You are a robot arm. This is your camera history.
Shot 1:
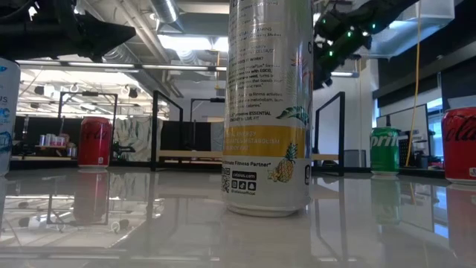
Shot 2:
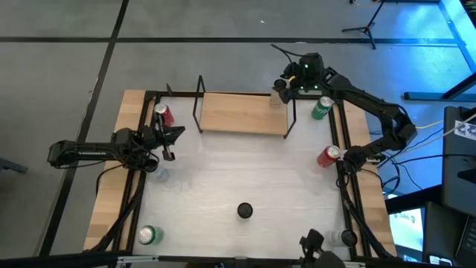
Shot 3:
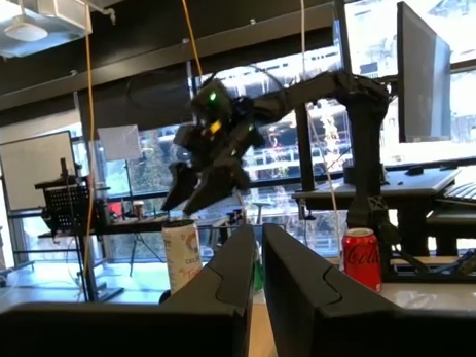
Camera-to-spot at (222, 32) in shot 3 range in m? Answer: 3.26 meters.
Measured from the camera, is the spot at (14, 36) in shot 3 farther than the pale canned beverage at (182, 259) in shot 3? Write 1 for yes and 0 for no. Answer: 1
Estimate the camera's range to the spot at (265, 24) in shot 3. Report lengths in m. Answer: 3.15 meters.
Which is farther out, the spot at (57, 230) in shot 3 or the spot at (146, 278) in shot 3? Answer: The spot at (146, 278) in shot 3.
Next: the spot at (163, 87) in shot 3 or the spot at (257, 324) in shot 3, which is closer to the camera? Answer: The spot at (257, 324) in shot 3.
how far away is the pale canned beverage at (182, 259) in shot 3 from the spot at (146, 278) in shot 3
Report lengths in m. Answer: 3.26 meters.
